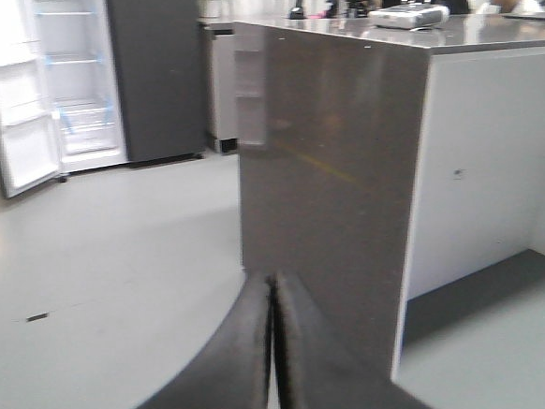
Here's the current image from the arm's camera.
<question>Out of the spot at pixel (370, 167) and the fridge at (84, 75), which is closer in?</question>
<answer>the spot at pixel (370, 167)</answer>
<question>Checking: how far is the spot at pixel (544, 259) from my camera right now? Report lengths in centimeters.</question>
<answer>190.4 centimeters</answer>
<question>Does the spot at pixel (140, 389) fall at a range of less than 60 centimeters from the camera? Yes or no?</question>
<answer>no</answer>
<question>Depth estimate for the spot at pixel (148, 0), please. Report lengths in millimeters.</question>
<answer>2452 millimeters</answer>
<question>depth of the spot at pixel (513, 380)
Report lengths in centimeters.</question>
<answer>134.4 centimeters</answer>
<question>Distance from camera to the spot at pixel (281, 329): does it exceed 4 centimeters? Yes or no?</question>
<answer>yes</answer>
